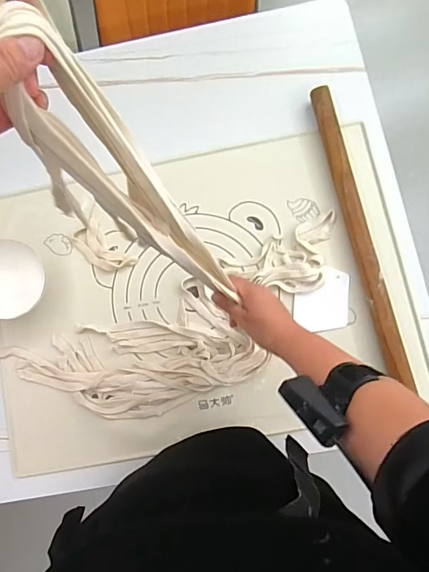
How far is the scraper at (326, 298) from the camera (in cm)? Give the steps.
Edges: (328, 267), (327, 331)
Physical span: about 10.6 cm
Span in pixels = sqrt((328 - 327)^2 + (331 - 267)^2) = 64 px
Focal length: about 420 px
Distance from the camera = focal length * physical span / span in pixels = 420 * 10.6 / 64 = 69.6 cm
